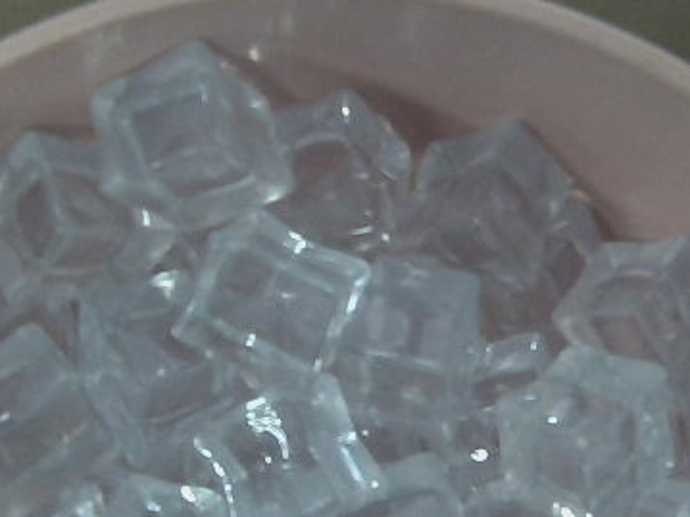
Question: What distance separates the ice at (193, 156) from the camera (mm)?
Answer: roughly 144 mm

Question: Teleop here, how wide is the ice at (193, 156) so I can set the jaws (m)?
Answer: roughly 0.029 m

